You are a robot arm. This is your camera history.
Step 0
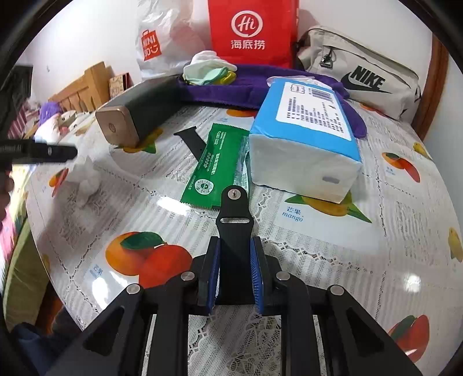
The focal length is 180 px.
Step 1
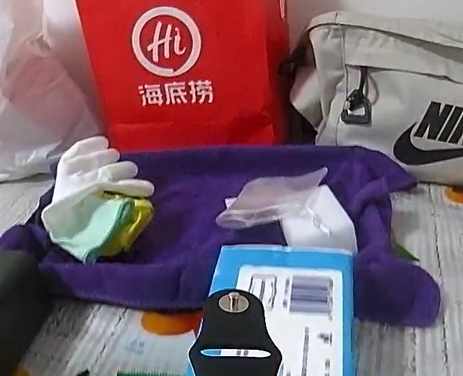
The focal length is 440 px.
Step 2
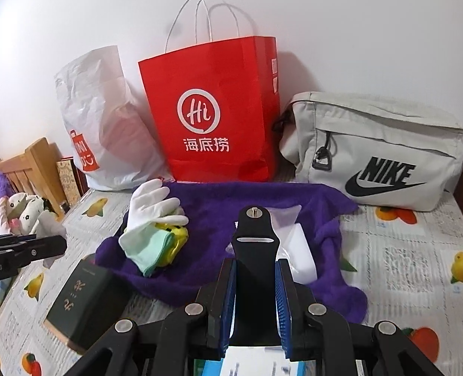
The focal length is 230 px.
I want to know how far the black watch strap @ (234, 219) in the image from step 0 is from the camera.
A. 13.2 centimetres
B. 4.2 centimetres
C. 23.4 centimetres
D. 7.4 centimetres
A.
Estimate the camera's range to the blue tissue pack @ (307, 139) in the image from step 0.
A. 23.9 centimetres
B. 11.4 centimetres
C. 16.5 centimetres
B.
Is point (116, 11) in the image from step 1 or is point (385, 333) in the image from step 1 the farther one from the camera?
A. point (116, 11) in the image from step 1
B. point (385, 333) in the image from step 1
A.
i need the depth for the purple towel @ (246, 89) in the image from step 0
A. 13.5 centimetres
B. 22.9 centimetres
B.
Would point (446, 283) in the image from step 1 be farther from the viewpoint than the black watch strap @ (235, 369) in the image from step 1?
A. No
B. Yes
B.
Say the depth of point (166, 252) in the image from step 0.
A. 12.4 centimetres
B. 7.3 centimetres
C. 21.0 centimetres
A.
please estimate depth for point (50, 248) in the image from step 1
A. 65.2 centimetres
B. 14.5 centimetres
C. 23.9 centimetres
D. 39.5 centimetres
D.
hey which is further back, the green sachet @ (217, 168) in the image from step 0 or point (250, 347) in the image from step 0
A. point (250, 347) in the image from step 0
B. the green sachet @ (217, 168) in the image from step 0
B.
